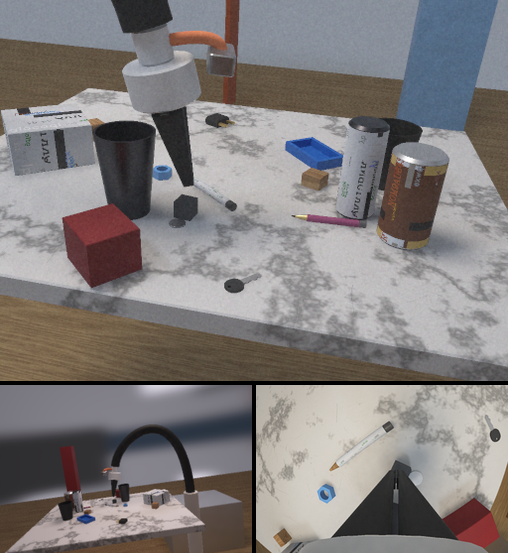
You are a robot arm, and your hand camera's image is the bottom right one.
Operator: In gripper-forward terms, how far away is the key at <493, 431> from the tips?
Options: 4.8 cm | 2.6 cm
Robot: 4.8 cm
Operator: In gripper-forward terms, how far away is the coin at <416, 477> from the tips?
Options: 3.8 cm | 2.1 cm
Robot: 3.8 cm
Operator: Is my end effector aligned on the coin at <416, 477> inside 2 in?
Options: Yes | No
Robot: Yes
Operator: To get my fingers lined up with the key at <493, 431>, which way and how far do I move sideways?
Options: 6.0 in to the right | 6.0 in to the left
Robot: 6.0 in to the right
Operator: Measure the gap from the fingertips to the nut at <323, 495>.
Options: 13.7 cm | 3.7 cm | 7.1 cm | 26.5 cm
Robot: 13.7 cm
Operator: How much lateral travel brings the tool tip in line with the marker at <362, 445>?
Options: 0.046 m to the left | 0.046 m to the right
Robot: 0.046 m to the left
